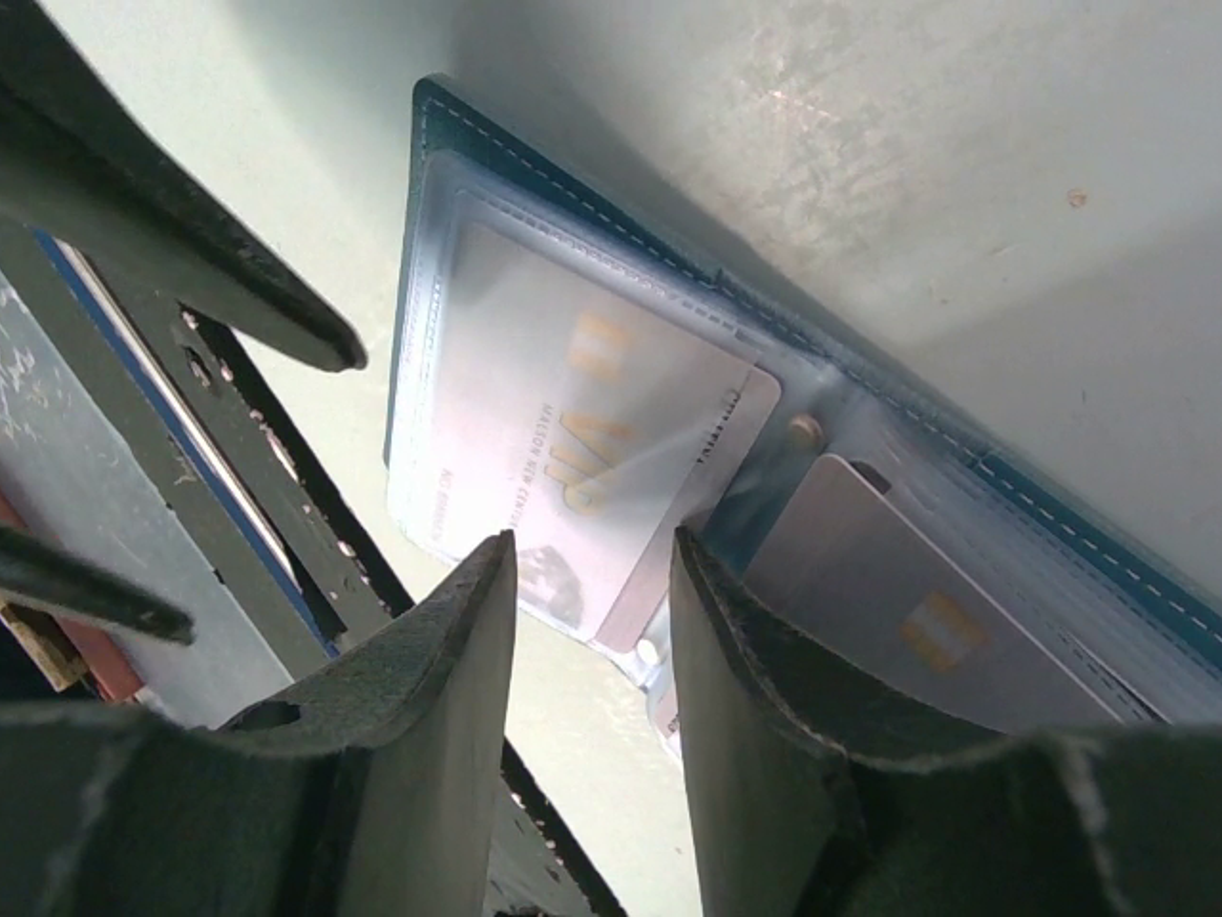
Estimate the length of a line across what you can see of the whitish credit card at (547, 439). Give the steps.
Actual span ≈ 4.8 cm
Edges: (434, 380), (671, 504)
Span in the image = √((671 - 434)² + (504 - 380)²) = 267 px
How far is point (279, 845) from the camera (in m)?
0.046
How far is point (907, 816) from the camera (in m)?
0.045
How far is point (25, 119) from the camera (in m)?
0.100
